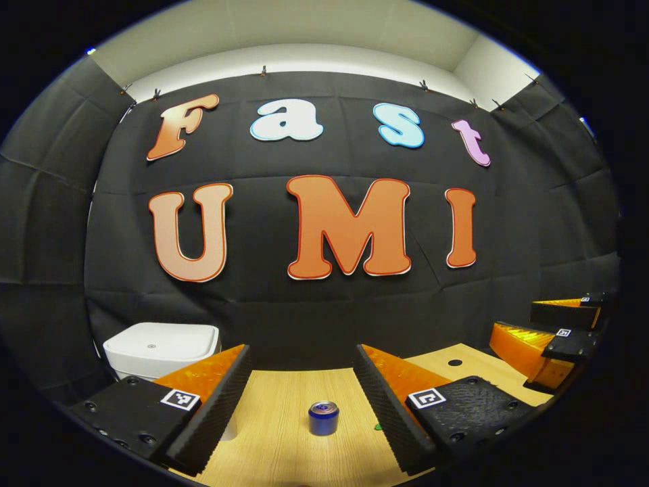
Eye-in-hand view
Find the real distance, not the image one, between the spot at pixel (275,238) and the spot at pixel (414,328). Answer in cm.
57.9

Find the real distance, not the image one, between the spot at pixel (439,270) and the spot at pixel (133,243). Answer in cm.
106.8

Find the real distance, not the image one, between the spot at pixel (251,143) and the spot at pixel (191,215). Answer in cm.
33.3

For this image, determine the depth of the spot at pixel (414,328). Answer in cm.
66.1

What's the z-distance of the spot at pixel (191,215) from the camera in cm?
57.9

What's the distance from my viewpoint to the spot at pixel (151,258) in cm?
56.8

Please verify whether the lens is less than 30 centimeters from the spot at pixel (133,243). Return a boolean.
false

